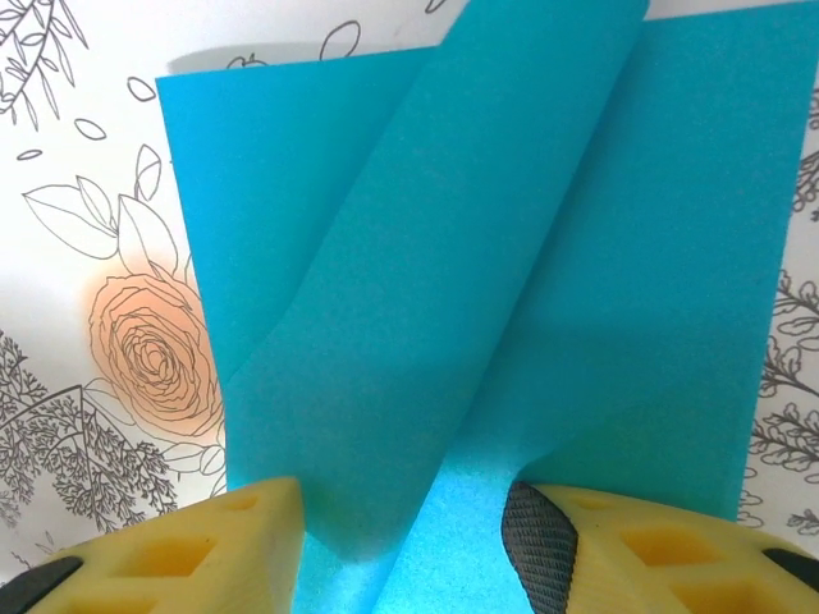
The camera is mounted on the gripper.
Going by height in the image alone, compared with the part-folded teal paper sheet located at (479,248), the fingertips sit lower.
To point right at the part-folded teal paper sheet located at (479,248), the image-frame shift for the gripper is up.
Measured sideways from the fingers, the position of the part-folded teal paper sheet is 8 mm right.
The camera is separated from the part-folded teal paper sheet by 72 mm.
